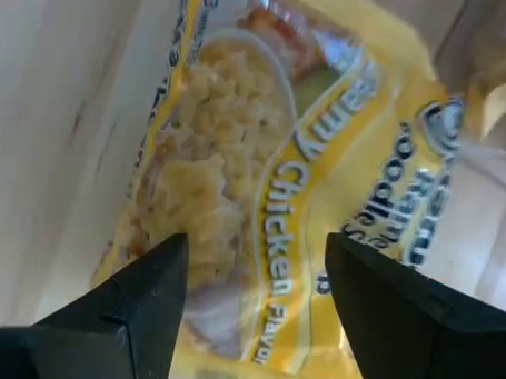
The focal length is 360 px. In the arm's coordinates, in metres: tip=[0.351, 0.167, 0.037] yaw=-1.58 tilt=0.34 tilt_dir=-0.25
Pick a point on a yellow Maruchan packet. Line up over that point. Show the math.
Yellow Maruchan packet: pixel (298, 148)
Going straight down, the gripper lands at: (263, 254)
Offset right in the picture ≈ 0.009 m
Offset up in the picture ≈ 0.031 m
Picture right, in the arm's axes = (cos(yaw), sin(yaw)) = (cos(-1.58), sin(-1.58)) = (-0.009, -1.000)
Picture up, in the arm's axes = (-sin(yaw), cos(yaw)) = (1.000, -0.009)
Move = offset right * picture right + offset up * picture up = 0.009 * (-0.009, -1.000) + 0.031 * (1.000, -0.009) = (0.031, -0.009) m
Target = tip + move = (0.351, 0.167) + (0.031, -0.009) = (0.382, 0.158) m
Distance to move = sqrt(0.031^2 + (-0.009)^2) = 0.032 m
Lined up already (within 0.02 m)? 0.032 >= 0.02, so no
